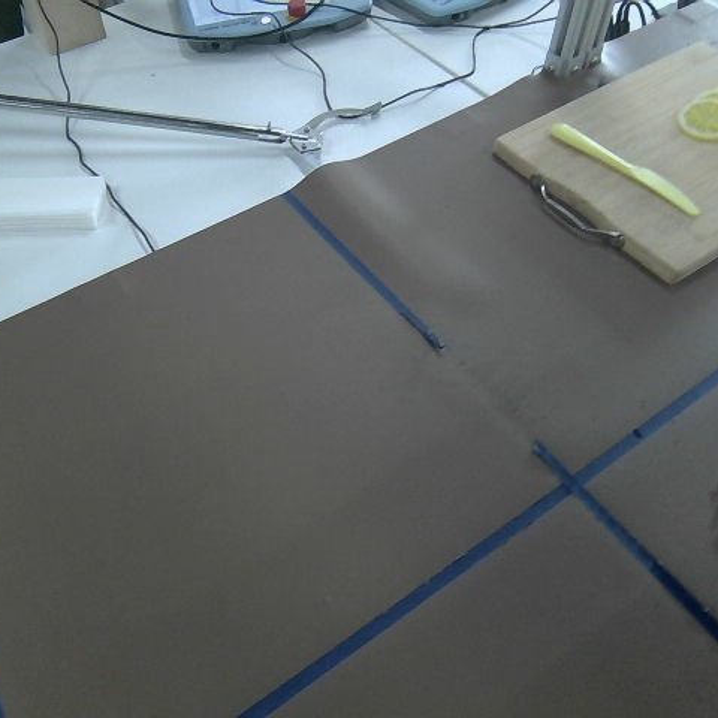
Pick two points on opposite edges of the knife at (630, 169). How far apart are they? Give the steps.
True size ≈ 16.6 cm
Opposite edges: (554, 125), (698, 208)
Apparent size = √((698 − 554)² + (208 − 125)²) = 166 px
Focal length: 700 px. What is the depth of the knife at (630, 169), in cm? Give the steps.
Distance = focal length × true size ÷ apparent size = 700 × 16.6 ÷ 166 = 70.0 cm
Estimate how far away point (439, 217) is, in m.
0.69
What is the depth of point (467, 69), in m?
1.02
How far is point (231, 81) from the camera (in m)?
1.02
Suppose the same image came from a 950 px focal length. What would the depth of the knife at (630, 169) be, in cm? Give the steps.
Distance = focal length × true size ÷ apparent size = 950 × 16.6 ÷ 166 = 95.0 cm
